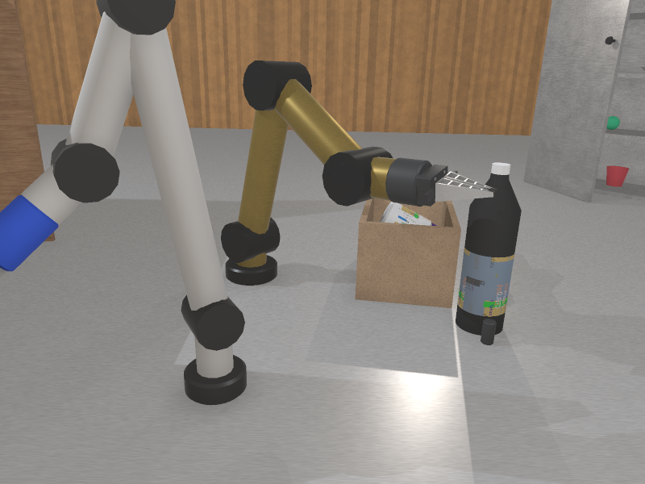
[request] How far does the cylinder @ [488, 331] lie from the point of view of this shot, in inches? Number only.
[reply] 34.7
[request] Is the surface at [183, 472] more in the foreground than the bottle @ [488, 255]? (Y/N)
[reply] Y
[request] For this image, determine the depth of the surface at [266, 237]. (Unit: inches) Number only.
[reply] 43.6
[request] I'd like the distance from the camera to the surface at [244, 220]. (Unit: inches) Number only.
[reply] 42.4
